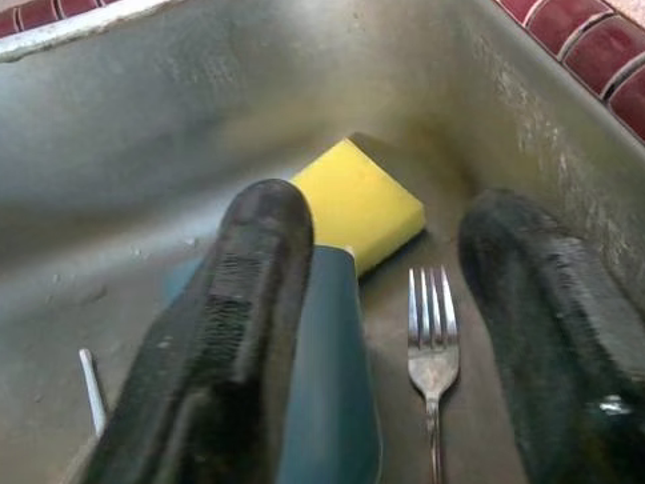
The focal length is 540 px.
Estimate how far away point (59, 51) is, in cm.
24.3
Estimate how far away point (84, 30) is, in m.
0.234
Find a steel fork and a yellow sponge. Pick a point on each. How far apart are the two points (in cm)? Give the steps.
Steel fork: pixel (431, 348), depth ~ 23.9 cm
Yellow sponge: pixel (357, 202), depth ~ 27.9 cm
Gap in the image plane ~ 7.1 cm
Depth gap = 27.9 - 23.9 = 4.0 cm
Straight-line distance = sqrt(gap in the image plane**2 + depth gap**2) = sqrt(7.1**2 + 4.0**2) = 8.1 cm
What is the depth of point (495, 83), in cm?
18.6
